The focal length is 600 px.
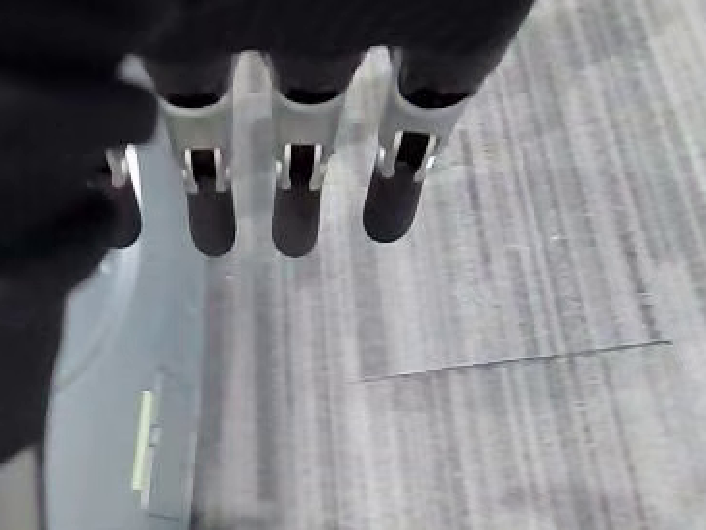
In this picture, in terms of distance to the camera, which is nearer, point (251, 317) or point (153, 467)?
point (153, 467)

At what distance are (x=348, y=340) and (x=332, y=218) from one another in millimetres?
155

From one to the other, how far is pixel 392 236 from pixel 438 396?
0.414m

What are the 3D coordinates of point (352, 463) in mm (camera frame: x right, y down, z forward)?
(0, 187, 550)

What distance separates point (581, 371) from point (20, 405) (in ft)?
1.809

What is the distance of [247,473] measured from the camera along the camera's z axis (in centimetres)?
56.3

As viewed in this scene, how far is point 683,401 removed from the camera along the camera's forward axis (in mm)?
524

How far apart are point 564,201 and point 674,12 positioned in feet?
0.849

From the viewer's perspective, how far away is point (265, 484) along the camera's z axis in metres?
0.554

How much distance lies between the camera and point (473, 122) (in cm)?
73.2

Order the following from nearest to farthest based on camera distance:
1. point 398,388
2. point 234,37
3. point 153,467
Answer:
point 234,37, point 153,467, point 398,388

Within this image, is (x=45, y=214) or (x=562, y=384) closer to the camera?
(x=45, y=214)

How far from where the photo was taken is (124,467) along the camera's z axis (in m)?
0.449

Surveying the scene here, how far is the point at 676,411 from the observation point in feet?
1.710

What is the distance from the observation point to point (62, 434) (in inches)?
14.94

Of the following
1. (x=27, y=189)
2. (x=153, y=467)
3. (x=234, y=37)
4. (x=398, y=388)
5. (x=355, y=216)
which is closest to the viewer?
(x=27, y=189)

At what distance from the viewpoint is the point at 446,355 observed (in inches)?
23.12

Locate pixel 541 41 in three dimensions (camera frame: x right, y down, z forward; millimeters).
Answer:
(208, -245, 769)

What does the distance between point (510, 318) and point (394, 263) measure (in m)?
0.133

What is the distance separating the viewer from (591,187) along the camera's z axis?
25.61 inches

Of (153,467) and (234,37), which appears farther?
(153,467)

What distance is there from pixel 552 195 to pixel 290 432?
1.166 ft

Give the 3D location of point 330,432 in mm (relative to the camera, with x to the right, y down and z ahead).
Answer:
(-20, 162, 569)
